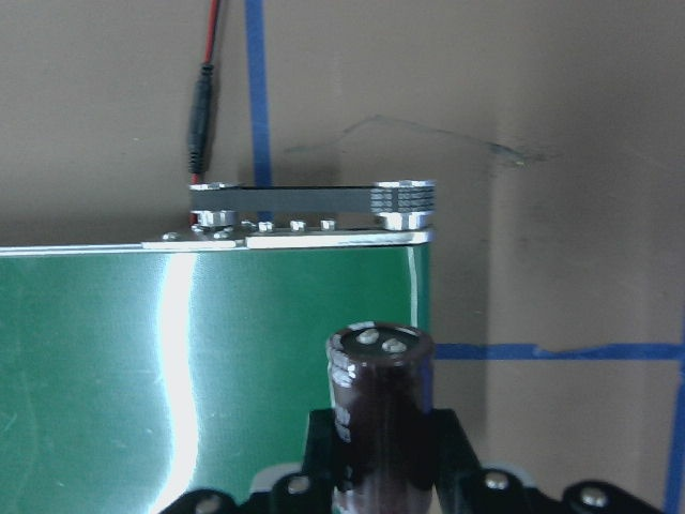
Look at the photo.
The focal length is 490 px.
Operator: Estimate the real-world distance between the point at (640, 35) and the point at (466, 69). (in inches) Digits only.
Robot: 3.8
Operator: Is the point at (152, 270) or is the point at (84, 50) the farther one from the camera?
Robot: point at (84, 50)
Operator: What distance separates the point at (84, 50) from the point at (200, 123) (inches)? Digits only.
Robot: 3.2
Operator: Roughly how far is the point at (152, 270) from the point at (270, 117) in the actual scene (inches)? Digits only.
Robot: 4.4
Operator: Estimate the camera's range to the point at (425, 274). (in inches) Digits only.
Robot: 9.7
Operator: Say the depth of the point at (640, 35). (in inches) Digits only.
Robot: 10.7
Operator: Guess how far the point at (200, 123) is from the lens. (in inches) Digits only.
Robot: 11.1
